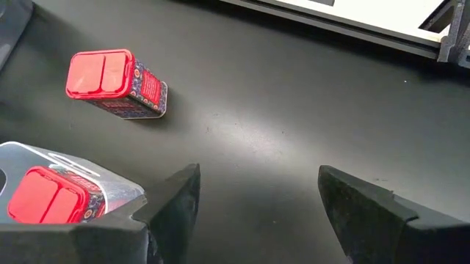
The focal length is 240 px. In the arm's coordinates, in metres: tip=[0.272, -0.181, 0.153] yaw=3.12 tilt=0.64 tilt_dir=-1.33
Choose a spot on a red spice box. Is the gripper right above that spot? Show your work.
Red spice box: pixel (111, 81)
Going straight down, the gripper lands at: (272, 185)
Gap right in the image ≈ -0.139 m
Gap up in the image ≈ 0.092 m
Image right, in the arm's axes = (cos(yaw), sin(yaw)) = (cos(3.12), sin(3.12)) = (-1.000, 0.022)
Image up, in the arm's axes = (-sin(yaw), cos(yaw)) = (-0.022, -1.000)
Move = gap right × image right + gap up × image up = -0.139 × (-1.000, 0.022) + 0.092 × (-0.022, -1.000) = (0.137, -0.095) m
New position = tip + move = (0.272, -0.181) + (0.137, -0.095) = (0.409, -0.276) m
Length of the move = √(0.137² + (-0.095)²) = 0.167 m
Lined up (within 0.02 m)? 0.167 ≥ 0.02, so no
